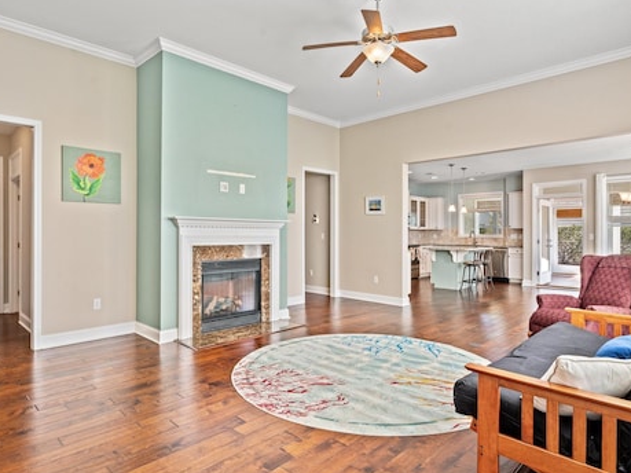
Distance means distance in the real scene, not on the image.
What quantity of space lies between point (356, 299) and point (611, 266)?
144 inches

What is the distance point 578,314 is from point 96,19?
4.85m

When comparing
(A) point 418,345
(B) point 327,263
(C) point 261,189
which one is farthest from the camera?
(B) point 327,263

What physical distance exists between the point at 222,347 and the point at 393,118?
4.34 metres

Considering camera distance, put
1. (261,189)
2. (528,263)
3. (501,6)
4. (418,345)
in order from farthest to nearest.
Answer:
(528,263) → (261,189) → (418,345) → (501,6)

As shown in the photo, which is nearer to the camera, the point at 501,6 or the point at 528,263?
the point at 501,6

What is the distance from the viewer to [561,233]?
10.1 m

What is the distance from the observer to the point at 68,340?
4.14 meters

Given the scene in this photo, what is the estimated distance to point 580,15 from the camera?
3649 mm

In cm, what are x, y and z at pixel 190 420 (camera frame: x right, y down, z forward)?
(-78, 114, 255)

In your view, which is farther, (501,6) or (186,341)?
(186,341)

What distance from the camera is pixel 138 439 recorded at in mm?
2310

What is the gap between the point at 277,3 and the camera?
136 inches

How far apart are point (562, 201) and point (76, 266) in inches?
390

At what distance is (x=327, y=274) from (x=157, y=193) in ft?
12.3

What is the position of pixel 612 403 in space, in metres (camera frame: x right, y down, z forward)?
(1.04, 0.59, 1.45)

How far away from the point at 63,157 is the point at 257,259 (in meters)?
2.37

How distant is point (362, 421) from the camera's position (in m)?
2.54

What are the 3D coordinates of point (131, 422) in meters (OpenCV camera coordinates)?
(-1.13, 1.14, 2.50)

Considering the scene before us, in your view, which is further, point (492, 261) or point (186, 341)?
point (492, 261)

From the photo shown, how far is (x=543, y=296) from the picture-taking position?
415 centimetres

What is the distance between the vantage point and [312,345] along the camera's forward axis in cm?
418

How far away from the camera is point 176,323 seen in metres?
4.37
